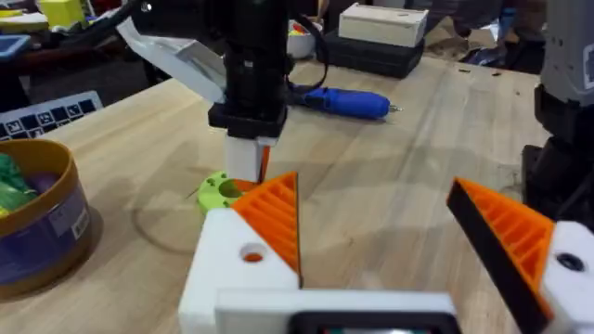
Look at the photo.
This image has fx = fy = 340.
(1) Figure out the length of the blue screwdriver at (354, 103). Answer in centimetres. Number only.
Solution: 20.1
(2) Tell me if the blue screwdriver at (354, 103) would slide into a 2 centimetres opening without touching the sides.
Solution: nope
